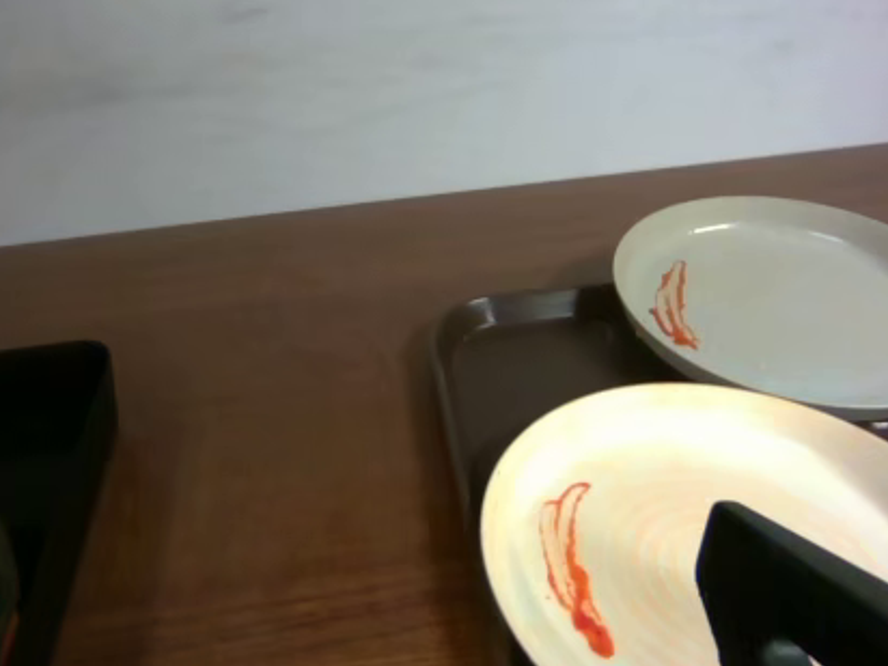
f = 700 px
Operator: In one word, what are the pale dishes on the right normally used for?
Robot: Serving
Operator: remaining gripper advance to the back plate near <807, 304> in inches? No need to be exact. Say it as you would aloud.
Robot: Twelve inches
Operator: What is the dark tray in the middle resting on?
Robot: The dark tray is resting on a brown wooden surface.
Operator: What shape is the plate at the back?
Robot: The plate at the back is round.
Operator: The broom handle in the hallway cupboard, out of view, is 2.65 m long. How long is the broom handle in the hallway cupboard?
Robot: 2.65 m long
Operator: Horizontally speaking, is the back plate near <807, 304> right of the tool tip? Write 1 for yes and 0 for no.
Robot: 1
